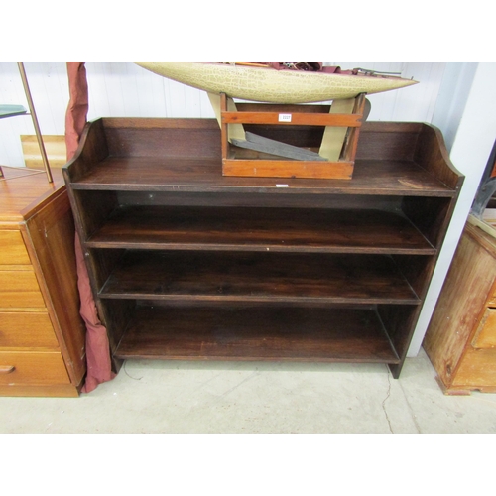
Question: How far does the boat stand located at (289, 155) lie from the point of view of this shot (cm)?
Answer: About 132.3 centimeters

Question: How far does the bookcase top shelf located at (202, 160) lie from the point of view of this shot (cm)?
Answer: About 145.3 centimeters

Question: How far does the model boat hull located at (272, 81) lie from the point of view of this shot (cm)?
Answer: About 118.4 centimeters

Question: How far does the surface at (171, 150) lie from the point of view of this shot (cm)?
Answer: About 148.5 centimeters

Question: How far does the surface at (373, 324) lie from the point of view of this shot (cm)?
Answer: About 171.9 centimeters

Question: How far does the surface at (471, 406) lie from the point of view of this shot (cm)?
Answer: About 150.7 centimeters

